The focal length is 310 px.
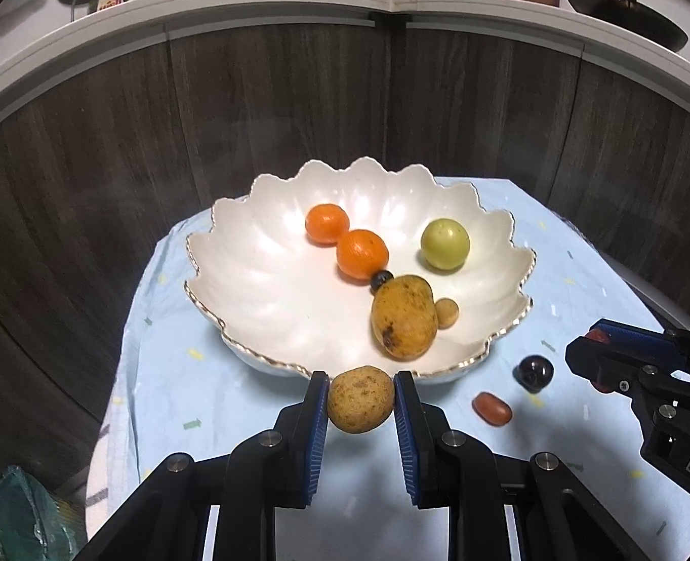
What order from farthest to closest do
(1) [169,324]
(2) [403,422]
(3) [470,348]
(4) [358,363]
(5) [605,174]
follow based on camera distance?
(5) [605,174] > (1) [169,324] > (4) [358,363] > (3) [470,348] > (2) [403,422]

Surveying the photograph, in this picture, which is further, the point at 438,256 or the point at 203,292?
the point at 438,256

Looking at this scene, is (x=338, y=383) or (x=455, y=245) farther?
(x=455, y=245)

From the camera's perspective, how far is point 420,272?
29.1 centimetres

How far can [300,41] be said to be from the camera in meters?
0.401

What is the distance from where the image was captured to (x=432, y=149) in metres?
0.590

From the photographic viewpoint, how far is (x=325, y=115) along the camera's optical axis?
52.5cm

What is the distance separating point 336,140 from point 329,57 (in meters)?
0.173

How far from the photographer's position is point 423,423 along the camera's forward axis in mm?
83

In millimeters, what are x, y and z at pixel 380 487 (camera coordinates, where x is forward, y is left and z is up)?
(156, -20, -124)

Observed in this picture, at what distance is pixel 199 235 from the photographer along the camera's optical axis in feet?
0.787

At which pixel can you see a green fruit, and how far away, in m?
[444,243], 0.266 m

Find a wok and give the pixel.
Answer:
(623,13)

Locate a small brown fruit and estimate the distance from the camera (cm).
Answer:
[361,399], 9.9 cm

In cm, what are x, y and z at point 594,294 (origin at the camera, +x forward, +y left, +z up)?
(26.6, -27.9, -1.1)

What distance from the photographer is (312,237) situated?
0.313m

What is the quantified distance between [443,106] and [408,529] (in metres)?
0.637

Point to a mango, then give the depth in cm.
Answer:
(405,317), 20.4 cm

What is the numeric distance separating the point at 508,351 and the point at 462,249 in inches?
3.92

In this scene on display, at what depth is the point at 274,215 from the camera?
1.048 feet

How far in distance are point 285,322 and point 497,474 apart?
0.680 ft

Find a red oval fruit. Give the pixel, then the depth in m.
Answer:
(491, 409), 0.179 m

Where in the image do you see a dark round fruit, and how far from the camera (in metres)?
[534, 373], 0.191 metres
